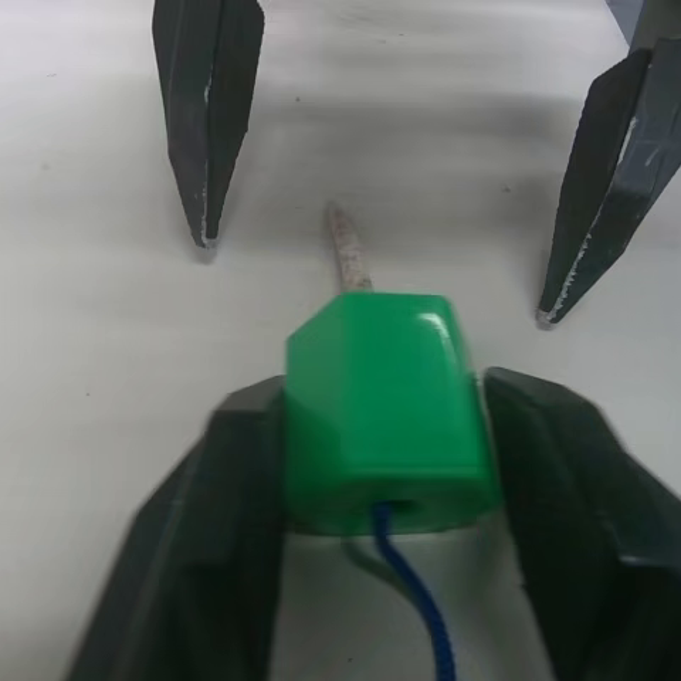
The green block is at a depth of 77 mm.
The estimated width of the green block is 29 mm.
